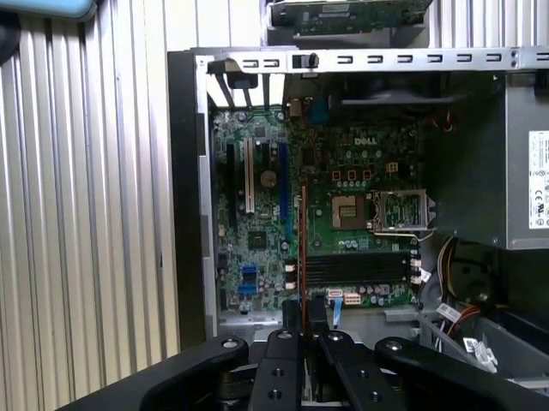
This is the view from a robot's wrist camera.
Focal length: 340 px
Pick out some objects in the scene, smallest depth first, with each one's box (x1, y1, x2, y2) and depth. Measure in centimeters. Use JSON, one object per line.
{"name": "green circuit board", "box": [286, 0, 432, 35], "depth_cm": 35.7}
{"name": "light blue plastic object", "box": [333, 297, 343, 329], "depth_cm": 39.3}
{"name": "green circuit board", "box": [289, 124, 420, 255], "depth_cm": 40.4}
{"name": "green motherboard", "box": [213, 109, 425, 313], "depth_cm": 40.5}
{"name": "green circuit board", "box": [214, 110, 296, 313], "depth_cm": 40.5}
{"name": "green circuit board", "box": [308, 283, 413, 308], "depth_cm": 41.4}

